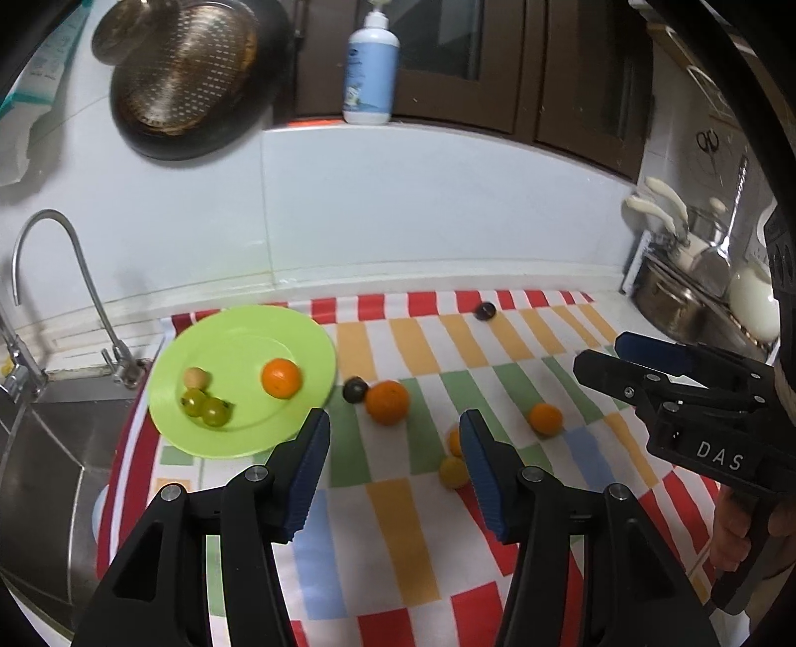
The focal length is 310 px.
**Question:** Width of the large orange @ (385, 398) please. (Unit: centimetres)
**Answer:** 4.0 centimetres.

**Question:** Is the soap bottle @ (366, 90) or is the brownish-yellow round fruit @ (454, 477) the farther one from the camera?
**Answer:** The soap bottle.

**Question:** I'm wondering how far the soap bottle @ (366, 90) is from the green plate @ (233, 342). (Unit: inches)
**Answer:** 13.4 inches.

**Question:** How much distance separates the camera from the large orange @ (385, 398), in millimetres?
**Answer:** 267 millimetres.

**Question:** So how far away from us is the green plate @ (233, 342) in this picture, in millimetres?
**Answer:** 336 millimetres.

